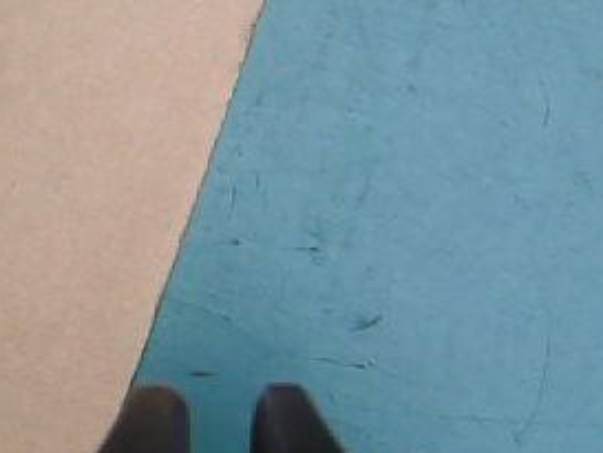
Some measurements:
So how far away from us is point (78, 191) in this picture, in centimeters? 27.4 cm.
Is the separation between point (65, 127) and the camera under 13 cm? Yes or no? No.
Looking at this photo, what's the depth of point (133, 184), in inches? 10.9 in.
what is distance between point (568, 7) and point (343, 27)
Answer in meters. 0.060 m.
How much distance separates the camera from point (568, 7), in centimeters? 29.6 cm.
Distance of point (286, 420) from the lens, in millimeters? 110 mm.
